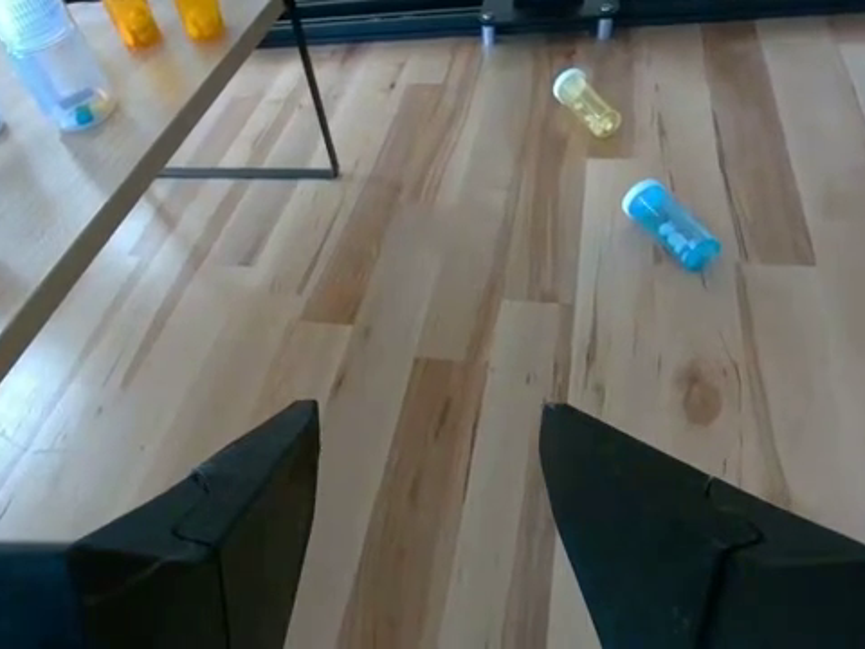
Figure out the distance from the fingertips to the amber-yellow bottle at (134, 36).
(A) 13.3 in
(B) 20.7 in

A

Figure out the distance from the fingertips to the ribbed white cap at (33, 29).
(A) 21.4 in
(B) 11.3 in

B

